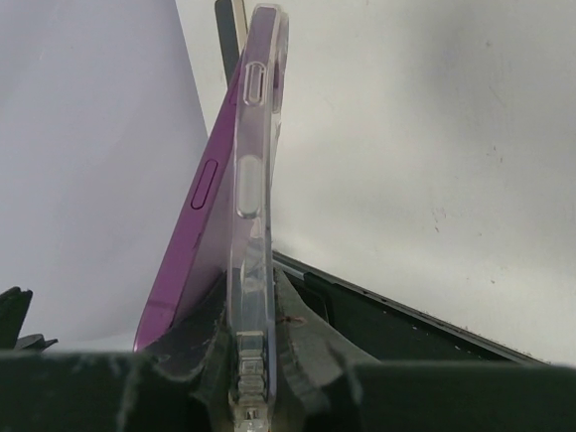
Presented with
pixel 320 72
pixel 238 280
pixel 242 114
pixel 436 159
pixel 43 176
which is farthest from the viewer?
pixel 43 176

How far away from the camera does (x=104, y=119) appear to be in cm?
73.8

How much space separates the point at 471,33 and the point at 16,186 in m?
0.723

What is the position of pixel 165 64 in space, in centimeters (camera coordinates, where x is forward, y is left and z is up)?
(76.9, 22.4, 27.7)

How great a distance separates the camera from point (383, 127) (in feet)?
1.025

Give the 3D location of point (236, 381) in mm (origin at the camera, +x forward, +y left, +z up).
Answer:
(91, 11, -36)

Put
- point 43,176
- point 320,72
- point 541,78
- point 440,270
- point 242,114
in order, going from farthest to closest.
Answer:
point 43,176 → point 320,72 → point 440,270 → point 541,78 → point 242,114

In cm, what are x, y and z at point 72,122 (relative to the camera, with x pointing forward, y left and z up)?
(71.7, 37.3, 16.2)

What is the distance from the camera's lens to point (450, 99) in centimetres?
25.1

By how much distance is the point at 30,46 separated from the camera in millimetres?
680

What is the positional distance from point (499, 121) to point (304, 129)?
220mm

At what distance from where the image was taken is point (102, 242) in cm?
75.5

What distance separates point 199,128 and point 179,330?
757 millimetres

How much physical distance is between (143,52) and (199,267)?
0.754 m

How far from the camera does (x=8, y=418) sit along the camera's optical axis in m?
0.029

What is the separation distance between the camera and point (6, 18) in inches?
26.12

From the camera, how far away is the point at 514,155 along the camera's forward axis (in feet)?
0.732

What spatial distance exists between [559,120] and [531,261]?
0.074 meters

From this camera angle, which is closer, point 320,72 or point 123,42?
point 320,72

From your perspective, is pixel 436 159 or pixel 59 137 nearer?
pixel 436 159

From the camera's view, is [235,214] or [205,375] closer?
[205,375]

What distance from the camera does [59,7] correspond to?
69.3 centimetres

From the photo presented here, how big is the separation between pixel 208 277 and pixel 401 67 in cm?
22.3
